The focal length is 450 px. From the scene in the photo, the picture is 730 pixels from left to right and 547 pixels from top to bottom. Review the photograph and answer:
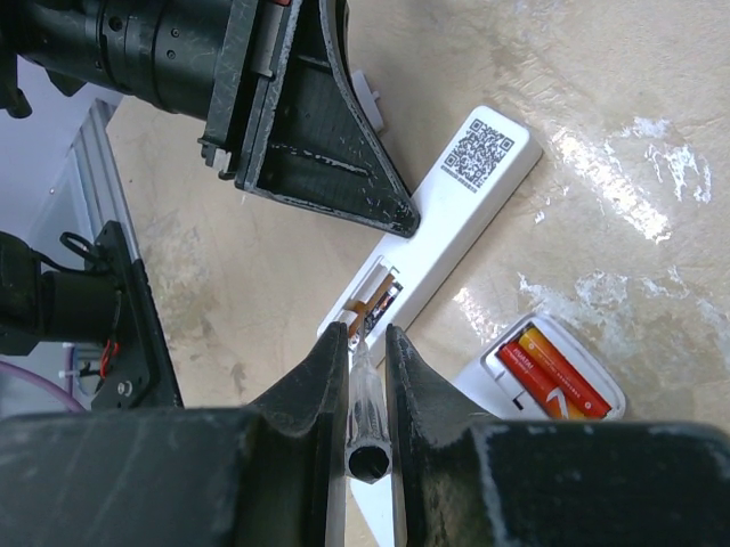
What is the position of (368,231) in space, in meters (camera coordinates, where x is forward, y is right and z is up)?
(0.267, -0.003, 0.029)

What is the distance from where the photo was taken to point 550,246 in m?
0.20

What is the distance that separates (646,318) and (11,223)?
774 mm

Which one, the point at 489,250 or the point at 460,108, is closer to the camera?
the point at 489,250

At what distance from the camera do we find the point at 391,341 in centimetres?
12.5

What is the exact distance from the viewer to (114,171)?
1.646ft

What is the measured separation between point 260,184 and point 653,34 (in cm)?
18.0

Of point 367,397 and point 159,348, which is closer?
point 367,397

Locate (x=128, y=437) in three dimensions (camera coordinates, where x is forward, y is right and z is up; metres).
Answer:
(0.033, -0.018, -0.012)

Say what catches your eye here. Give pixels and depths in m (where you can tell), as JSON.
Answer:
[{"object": "batteries", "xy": [556, 378], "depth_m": 0.180}, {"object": "thin clear stick", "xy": [366, 393]}, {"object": "remote control", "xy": [488, 370], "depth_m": 0.195}]

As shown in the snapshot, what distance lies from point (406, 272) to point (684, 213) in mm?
118

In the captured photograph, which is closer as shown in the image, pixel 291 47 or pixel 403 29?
pixel 291 47

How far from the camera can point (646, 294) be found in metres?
0.18

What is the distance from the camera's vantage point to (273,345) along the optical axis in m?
0.30

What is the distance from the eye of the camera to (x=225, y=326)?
0.34 m

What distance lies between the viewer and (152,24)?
7.45 inches

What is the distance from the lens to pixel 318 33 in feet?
0.61

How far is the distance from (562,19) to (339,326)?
0.19m
